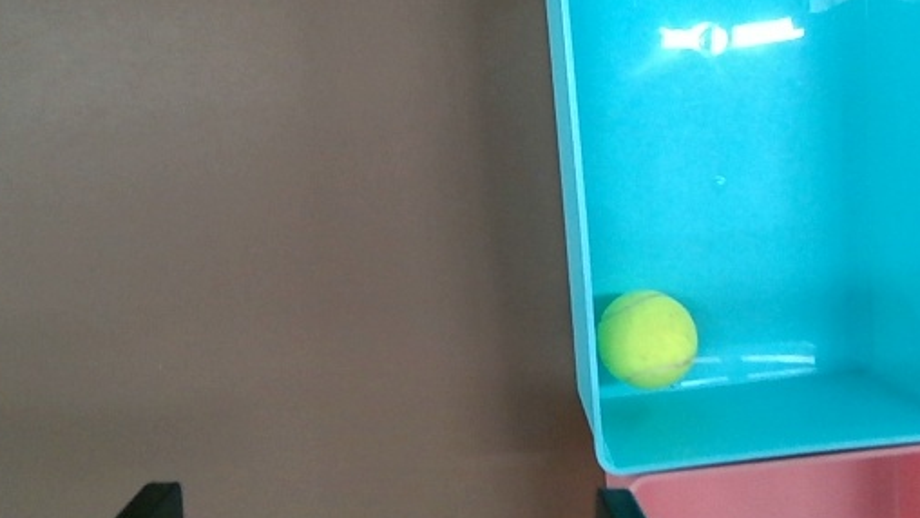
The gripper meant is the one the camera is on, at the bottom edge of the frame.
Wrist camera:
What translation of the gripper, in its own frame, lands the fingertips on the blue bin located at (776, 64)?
Right: 0.249 m; up: 0.151 m; forward: 0.342 m.
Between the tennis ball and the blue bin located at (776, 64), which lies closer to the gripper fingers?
The tennis ball.
